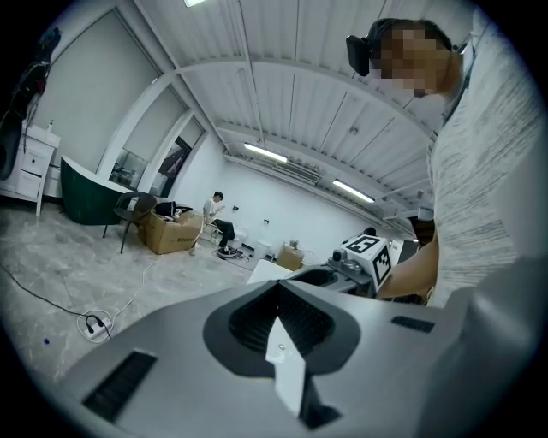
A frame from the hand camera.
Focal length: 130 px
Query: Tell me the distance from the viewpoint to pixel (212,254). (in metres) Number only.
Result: 2.38
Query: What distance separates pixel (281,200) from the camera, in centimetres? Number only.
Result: 406
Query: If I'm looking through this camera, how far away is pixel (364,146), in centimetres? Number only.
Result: 186
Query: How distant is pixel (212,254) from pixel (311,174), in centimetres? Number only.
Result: 309
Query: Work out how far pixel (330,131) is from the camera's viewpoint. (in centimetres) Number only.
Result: 192
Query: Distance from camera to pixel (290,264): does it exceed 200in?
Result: no
